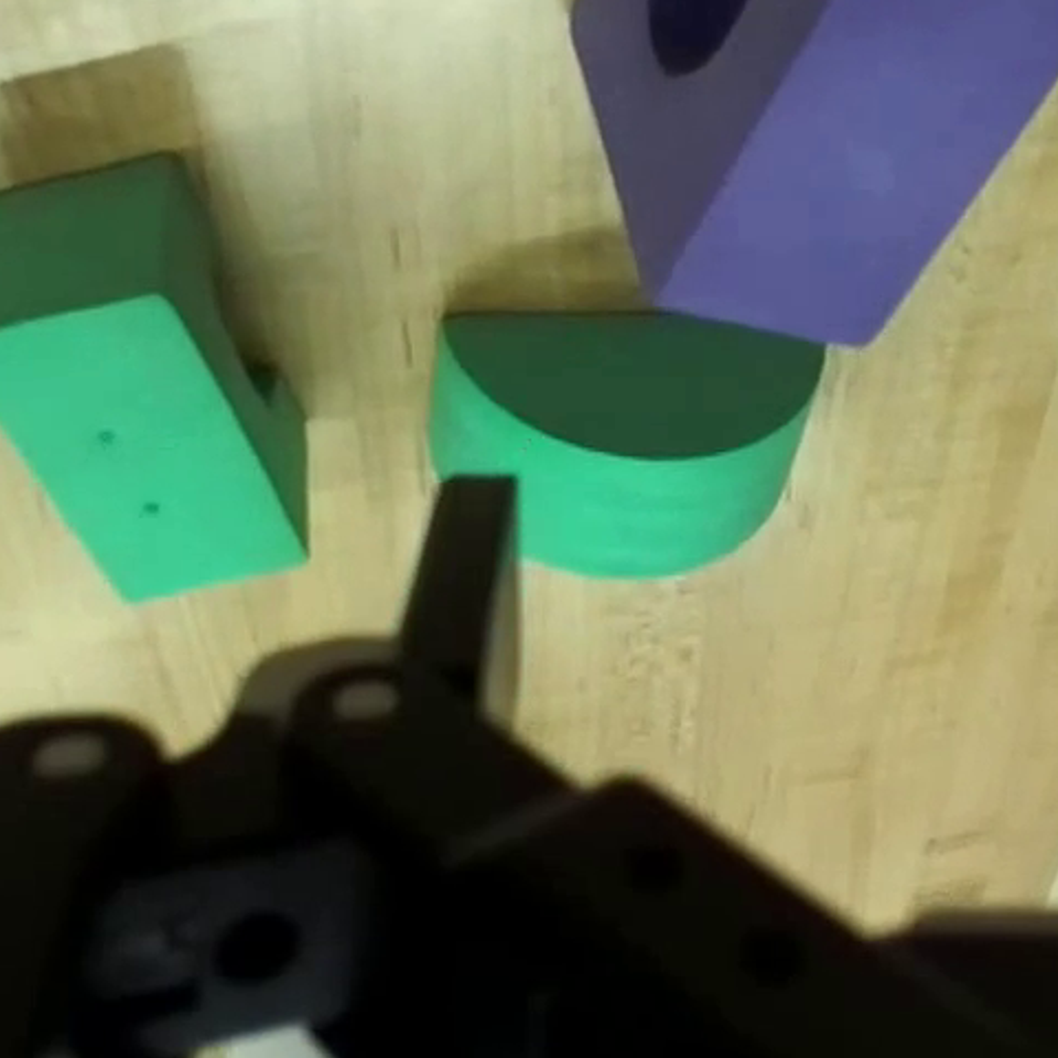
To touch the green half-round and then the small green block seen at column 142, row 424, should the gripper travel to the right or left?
left

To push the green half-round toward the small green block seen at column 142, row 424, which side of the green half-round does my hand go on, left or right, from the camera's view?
right

